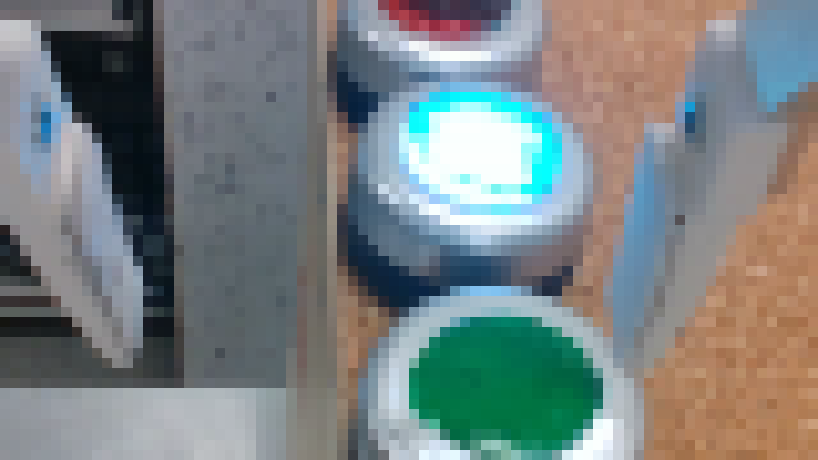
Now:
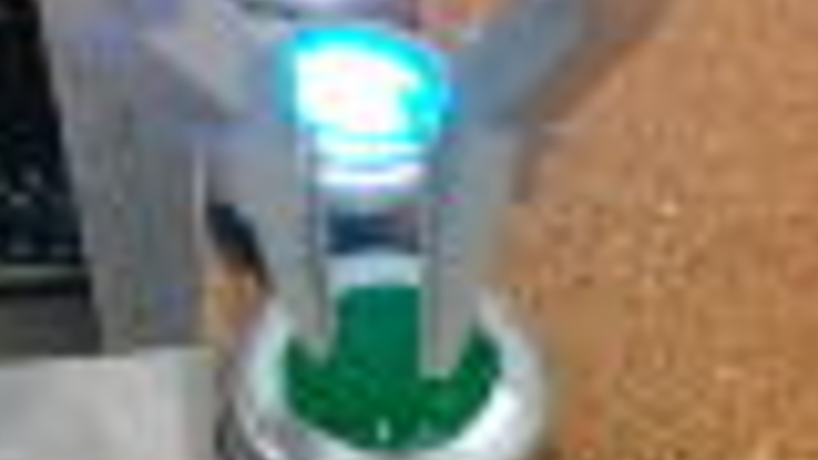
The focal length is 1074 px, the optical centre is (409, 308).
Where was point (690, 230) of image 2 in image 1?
[781, 294]
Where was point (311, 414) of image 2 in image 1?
[434, 422]
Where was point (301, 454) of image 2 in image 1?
[423, 458]
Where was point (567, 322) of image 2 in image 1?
[662, 368]
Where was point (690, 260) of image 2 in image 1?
[781, 322]
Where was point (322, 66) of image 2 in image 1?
[455, 122]
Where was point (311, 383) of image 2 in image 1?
[435, 395]
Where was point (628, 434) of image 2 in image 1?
out of view
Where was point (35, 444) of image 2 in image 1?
out of view
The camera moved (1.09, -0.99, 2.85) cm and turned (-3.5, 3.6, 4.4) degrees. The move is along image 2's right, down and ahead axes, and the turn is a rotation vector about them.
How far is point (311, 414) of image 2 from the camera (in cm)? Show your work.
Same point in image 1: (434, 422)
Lens distortion: small
With the camera's turn undone = (434, 422) rotated by (3.5, -3.6, -4.4) degrees = (373, 356)
Disparity in x = 373 - 311 = 62 px
Pixels from centre = 373 - 409 = -36 px
Depth = (focal length × move right - pixels from centre × move ahead) / disparity = (1074 × 1.09 - (-36) × 2.85) / 62 = (1170.66 - (-102.6)) / 62 = 1273.26 / 62 = 20.5 cm
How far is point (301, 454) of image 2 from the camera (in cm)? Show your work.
Same point in image 1: (423, 458)
Lens distortion: small
With the camera's turn undone = (423, 458) rotated by (3.5, -3.6, -4.4) degrees = (365, 393)
Disparity in x = 365 - 301 = 64 px
Pixels from centre = 365 - 409 = -44 px
Depth = (focal length × move right - pixels from centre × move ahead) / disparity = (1074 × 1.09 - (-44) × 2.85) / 64 = (1170.66 - (-125.4)) / 64 = 1296.06 / 64 = 20.3 cm
